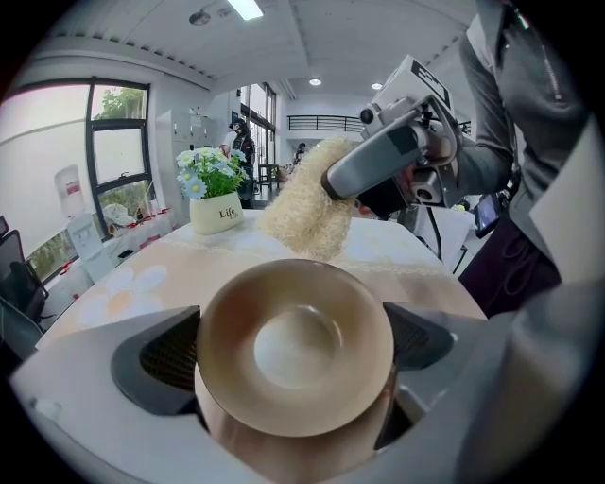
How far does the camera sit from the bowl at x=295, y=318 (mm)? 119 mm
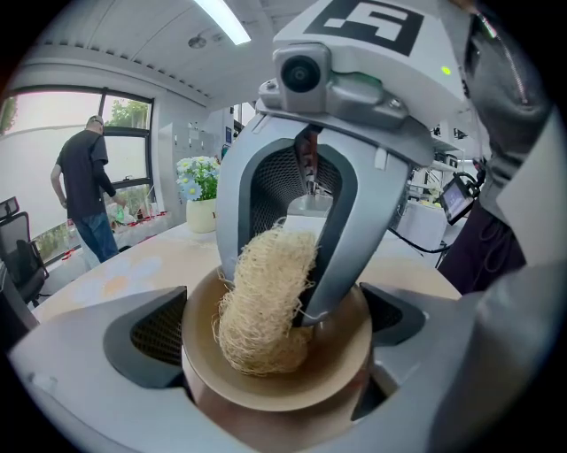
How far does the camera sit from the point at x=156, y=222 (mm)? 1550 mm
